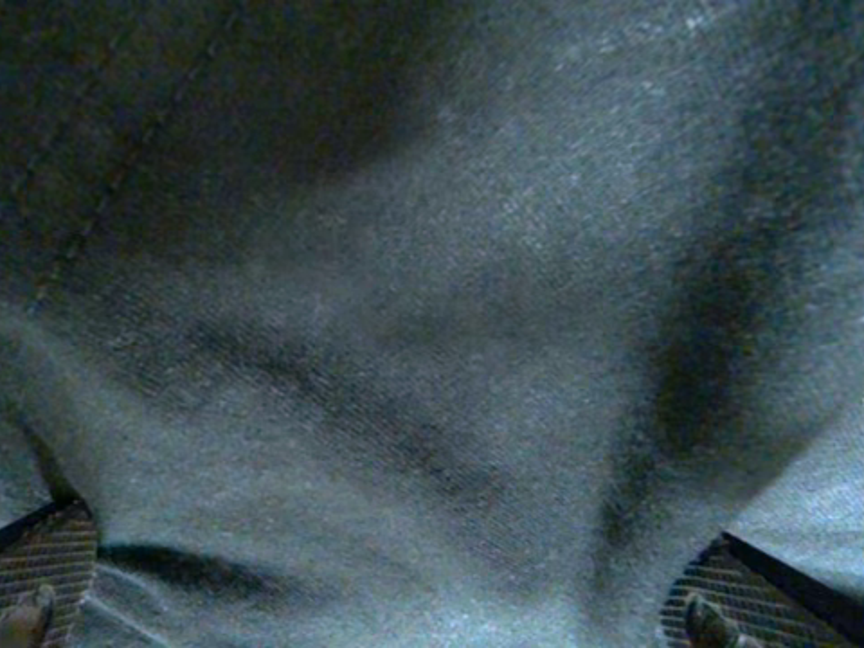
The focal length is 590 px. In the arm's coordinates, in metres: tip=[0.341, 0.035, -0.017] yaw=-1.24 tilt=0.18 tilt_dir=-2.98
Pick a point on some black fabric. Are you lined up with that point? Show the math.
Black fabric: at (427, 288)
Where the gripper would land: (368, 532)
Error right in the image ≈ 0.007 m
Error up in the image ≈ 0.047 m
Image right, in the arm's axes = (cos(yaw), sin(yaw)) = (cos(-1.24), sin(-1.24)) = (0.325, -0.946)
Image up, in the arm's axes = (-sin(yaw), cos(yaw)) = (0.946, 0.325)
Move = error right × image right + error up × image up = 0.007 × (0.325, -0.946) + 0.047 × (0.946, 0.325) = (0.047, 0.009) m
New position = tip + move = (0.341, 0.035) + (0.047, 0.009) = (0.388, 0.044) m
Length of the move = √(0.047² + 0.009²) = 0.048 m
Lined up (within 0.02 m)? 0.048 ≥ 0.02, so no
